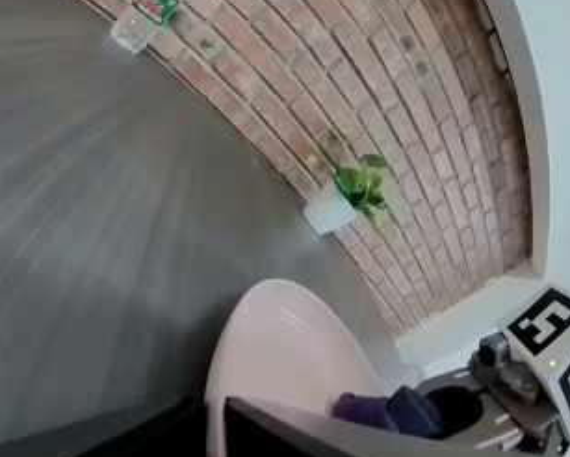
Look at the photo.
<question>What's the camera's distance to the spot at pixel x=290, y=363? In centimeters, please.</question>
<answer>19.3 cm</answer>
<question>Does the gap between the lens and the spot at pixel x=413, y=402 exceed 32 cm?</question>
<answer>No</answer>
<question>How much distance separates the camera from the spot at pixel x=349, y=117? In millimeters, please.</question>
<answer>696 mm</answer>
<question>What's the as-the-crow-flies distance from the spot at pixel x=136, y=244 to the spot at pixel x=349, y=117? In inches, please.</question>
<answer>26.2 in</answer>
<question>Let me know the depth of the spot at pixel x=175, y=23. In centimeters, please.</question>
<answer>49.1 cm</answer>
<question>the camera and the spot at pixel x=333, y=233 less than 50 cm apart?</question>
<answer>No</answer>
